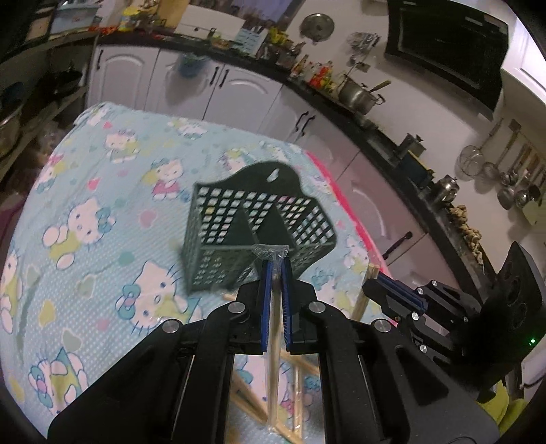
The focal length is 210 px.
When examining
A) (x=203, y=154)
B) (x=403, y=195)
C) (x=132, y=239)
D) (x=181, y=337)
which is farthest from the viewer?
(x=403, y=195)

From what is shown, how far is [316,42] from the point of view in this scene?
137.5 cm

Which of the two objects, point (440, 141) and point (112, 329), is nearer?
point (112, 329)

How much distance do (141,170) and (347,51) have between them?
1.958 m

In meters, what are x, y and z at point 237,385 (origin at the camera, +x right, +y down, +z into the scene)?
(-0.041, 0.194, 0.182)

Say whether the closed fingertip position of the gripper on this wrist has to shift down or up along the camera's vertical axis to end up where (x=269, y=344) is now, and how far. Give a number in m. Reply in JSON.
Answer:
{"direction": "down", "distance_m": 0.049}

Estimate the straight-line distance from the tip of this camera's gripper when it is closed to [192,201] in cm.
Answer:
12.3

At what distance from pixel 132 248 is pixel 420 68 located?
1588 mm

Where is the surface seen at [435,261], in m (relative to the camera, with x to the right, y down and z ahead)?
(0.456, 0.123, 0.451)

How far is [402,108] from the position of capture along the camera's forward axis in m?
1.032

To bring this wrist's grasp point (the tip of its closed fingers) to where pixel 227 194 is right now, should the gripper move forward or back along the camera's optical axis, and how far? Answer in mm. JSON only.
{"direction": "forward", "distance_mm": 106}

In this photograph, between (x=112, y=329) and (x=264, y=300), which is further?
(x=112, y=329)

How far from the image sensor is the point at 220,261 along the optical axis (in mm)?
209

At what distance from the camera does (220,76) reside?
3.384ft

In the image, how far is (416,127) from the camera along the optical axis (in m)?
0.961

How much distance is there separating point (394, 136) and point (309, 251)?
1.245 metres

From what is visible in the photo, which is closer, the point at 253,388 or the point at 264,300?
the point at 264,300

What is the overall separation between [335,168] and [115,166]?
2.482ft

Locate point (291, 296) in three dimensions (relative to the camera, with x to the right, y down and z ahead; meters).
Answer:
(0.008, 0.034, 0.086)

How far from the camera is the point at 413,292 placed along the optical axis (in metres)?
0.137

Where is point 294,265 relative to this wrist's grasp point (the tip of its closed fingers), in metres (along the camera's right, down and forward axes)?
(0.030, 0.032, 0.155)

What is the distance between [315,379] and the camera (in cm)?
22.4

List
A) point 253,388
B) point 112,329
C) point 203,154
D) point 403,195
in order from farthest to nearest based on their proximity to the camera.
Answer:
point 403,195 > point 203,154 > point 253,388 > point 112,329

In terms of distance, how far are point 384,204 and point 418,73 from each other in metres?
1.108

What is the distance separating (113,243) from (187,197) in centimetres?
15.6

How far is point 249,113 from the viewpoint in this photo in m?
1.292

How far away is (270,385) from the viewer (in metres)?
0.107
